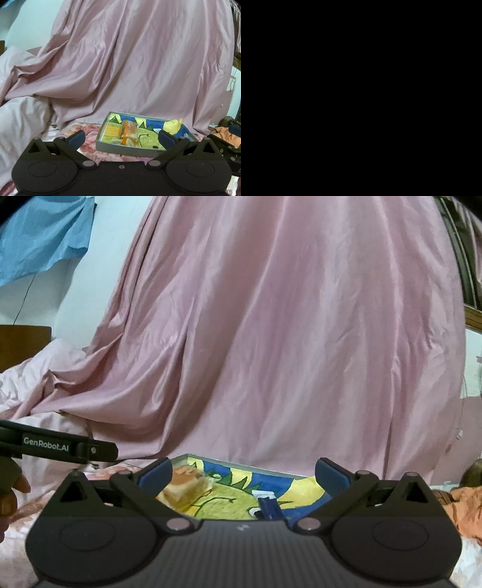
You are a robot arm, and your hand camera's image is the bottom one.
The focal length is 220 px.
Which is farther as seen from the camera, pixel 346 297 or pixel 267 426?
pixel 267 426

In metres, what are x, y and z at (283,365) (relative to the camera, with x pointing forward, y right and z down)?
(0.513, 0.093, -0.093)

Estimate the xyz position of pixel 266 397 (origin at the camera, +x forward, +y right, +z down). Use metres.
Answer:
(0.548, 0.057, -0.018)

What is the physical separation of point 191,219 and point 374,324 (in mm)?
630

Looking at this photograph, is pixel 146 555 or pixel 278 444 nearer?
pixel 146 555

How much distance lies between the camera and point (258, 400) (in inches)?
22.15

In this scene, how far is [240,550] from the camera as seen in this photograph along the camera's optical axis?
4.6 centimetres

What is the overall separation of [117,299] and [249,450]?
1.845 feet

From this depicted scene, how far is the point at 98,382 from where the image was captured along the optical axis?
572mm

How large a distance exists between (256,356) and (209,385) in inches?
6.03

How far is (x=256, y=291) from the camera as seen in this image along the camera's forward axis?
1.898 ft

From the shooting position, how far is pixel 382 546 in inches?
1.57

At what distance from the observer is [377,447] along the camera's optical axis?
1.722 feet

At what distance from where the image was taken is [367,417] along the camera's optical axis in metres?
0.504

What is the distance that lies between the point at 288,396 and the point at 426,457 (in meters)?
0.424

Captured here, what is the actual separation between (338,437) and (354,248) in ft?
1.582

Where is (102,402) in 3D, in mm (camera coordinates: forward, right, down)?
(429, -318, -6)

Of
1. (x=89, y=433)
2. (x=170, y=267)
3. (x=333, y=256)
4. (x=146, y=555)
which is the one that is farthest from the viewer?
(x=170, y=267)

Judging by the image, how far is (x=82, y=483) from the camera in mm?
66

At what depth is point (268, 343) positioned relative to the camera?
0.554m

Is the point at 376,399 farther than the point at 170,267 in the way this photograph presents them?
No

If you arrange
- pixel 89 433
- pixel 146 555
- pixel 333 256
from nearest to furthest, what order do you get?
1. pixel 146 555
2. pixel 333 256
3. pixel 89 433

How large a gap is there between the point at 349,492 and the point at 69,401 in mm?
553
